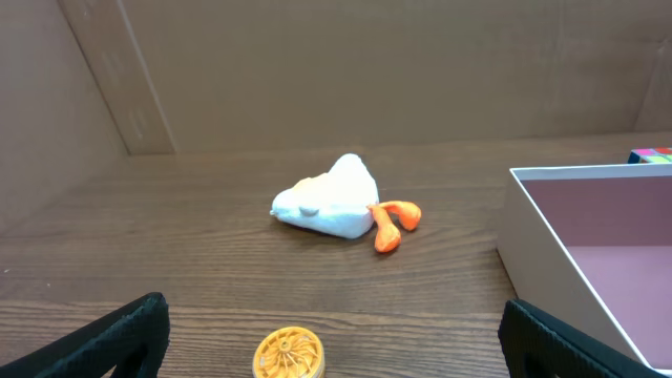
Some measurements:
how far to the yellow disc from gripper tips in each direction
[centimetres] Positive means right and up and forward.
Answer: [-3.4, -14.1, 9.9]
